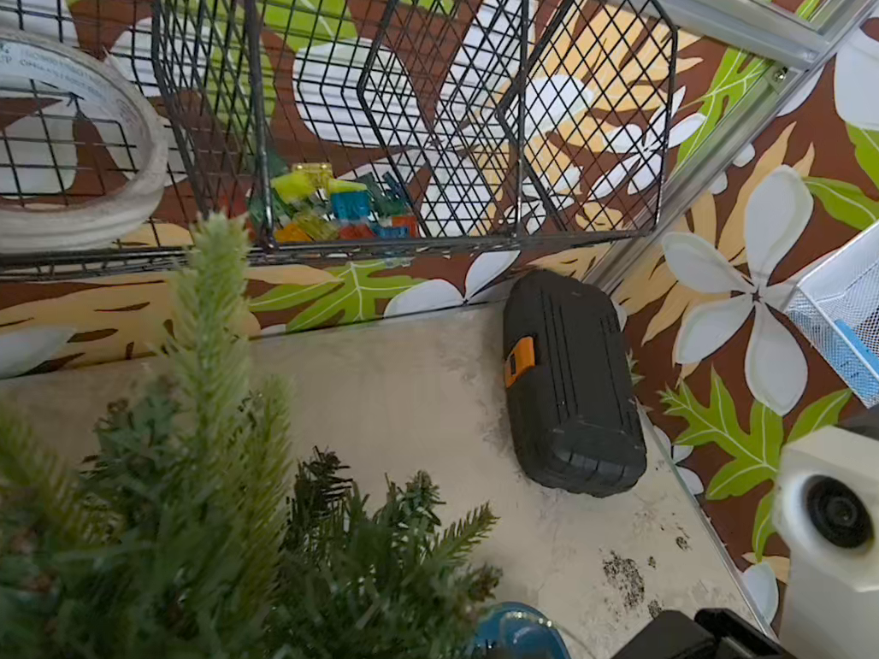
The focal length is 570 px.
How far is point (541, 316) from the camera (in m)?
0.654
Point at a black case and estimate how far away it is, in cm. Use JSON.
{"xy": [570, 401], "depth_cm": 60.2}
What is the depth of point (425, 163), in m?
0.470
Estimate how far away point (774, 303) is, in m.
0.675
